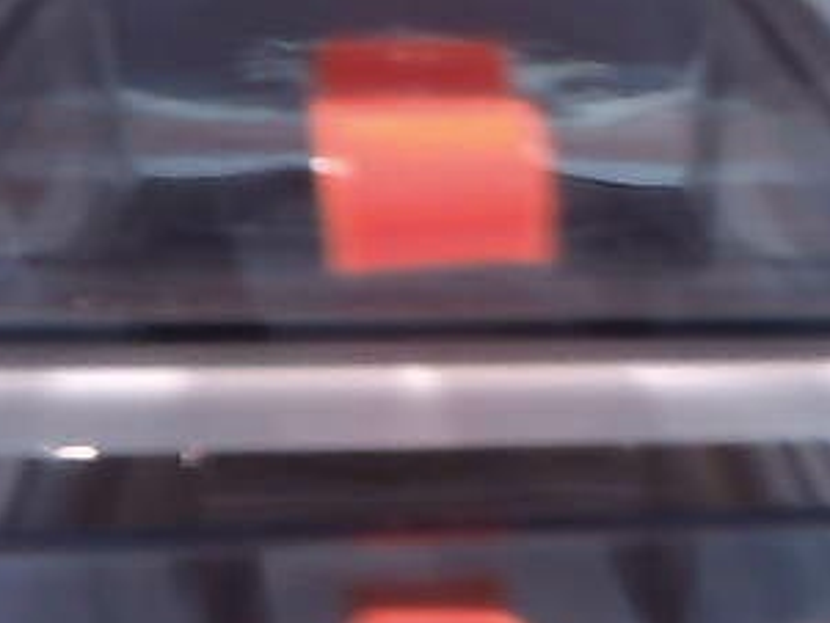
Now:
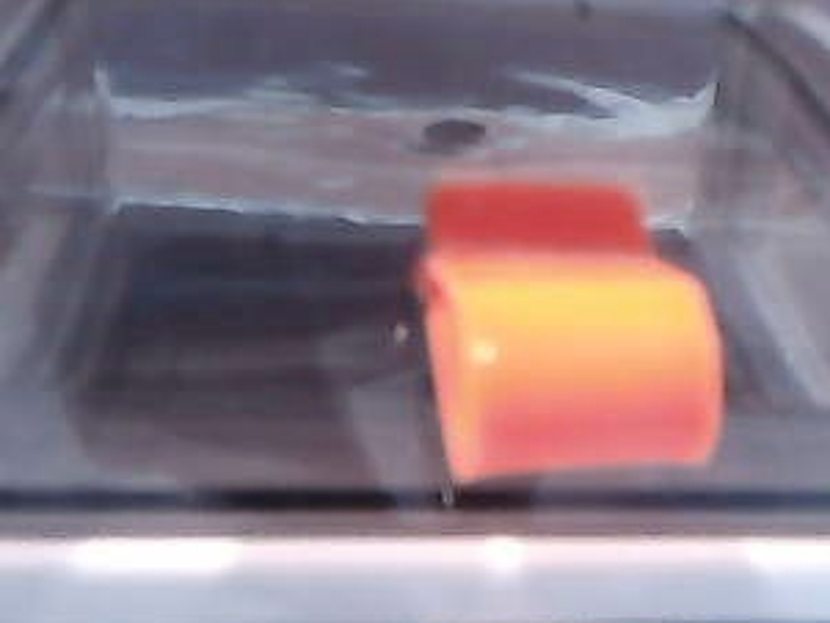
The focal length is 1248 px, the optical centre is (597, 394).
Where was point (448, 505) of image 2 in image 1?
[363, 337]
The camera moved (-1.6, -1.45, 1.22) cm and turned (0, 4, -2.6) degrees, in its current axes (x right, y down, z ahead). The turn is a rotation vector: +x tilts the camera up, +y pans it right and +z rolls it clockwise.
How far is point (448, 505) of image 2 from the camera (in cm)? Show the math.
In image 1: (363, 337)
Lens distortion: small
Corrected for the turn = (363, 337) rotated by (0, -4, 2.6) degrees = (274, 323)
Disparity in y = 323 - 505 = -182 px
Pixels from centre = 323 - 394 = -71 px
Depth = (focal length * move down - pixels from centre * move ahead) / disparity = (1248 * (-1.45) - (-71) * 1.22) / (-182) = (-1809.6 - (-86.62)) / (-182) = -1722.98 / (-182) = 9.5 cm
